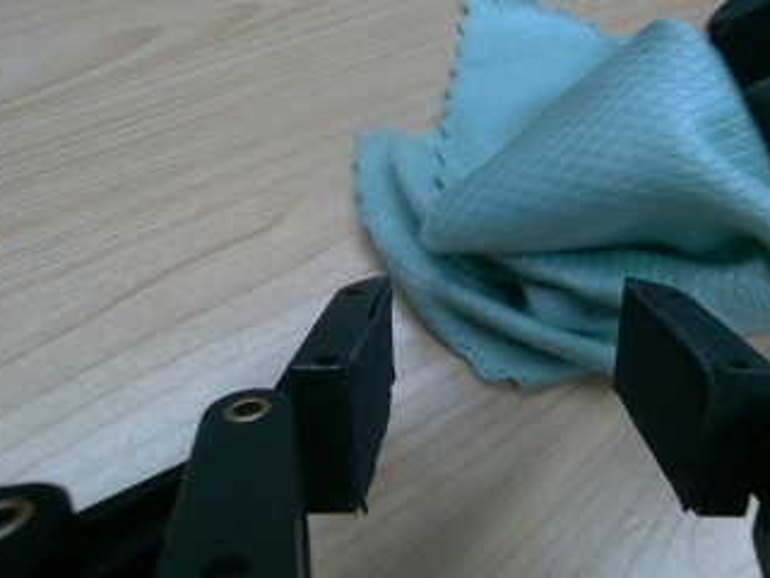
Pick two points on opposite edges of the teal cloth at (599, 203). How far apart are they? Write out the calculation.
Physical size ≈ 8.1 cm
Endpoints: (450, 345), (730, 80)
Size in pixels = √((730 − 450)² + (345 − 80)²) = 386 px
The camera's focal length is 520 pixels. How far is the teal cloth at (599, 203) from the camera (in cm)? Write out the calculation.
Distance from the camera = focal length × physical size ÷ size in pixels = 520 × 8.1 ÷ 386 = 10.9 cm
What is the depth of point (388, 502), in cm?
11.0
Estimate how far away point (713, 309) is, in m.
0.10
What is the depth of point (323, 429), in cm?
7.2
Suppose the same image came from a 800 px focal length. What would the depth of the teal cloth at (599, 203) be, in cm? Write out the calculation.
Distance from the camera = focal length × physical size ÷ size in pixels = 800 × 8.1 ÷ 386 = 16.8 cm
